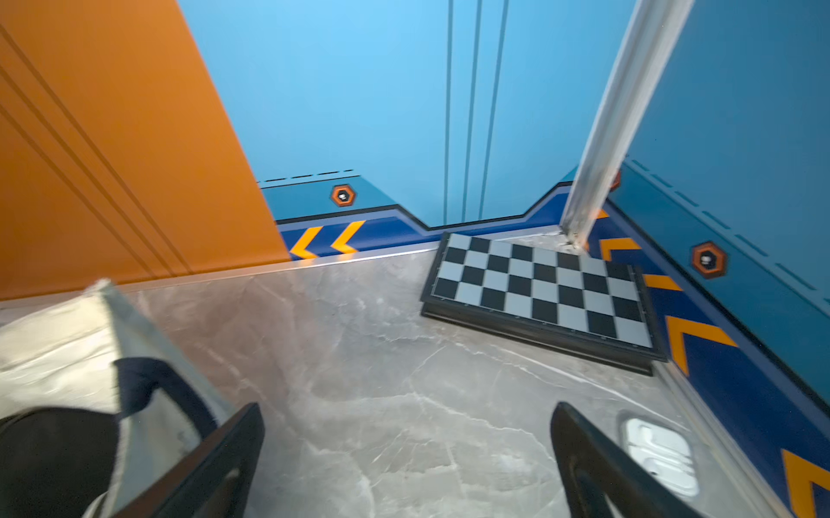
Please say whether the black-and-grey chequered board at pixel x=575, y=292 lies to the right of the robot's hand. Yes
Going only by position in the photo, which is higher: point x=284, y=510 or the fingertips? The fingertips
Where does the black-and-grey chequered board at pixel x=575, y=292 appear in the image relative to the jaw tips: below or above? Above
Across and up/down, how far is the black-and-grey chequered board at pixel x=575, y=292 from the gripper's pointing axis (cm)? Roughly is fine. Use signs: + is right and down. (25, 15)
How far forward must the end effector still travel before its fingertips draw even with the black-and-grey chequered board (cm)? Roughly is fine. 30
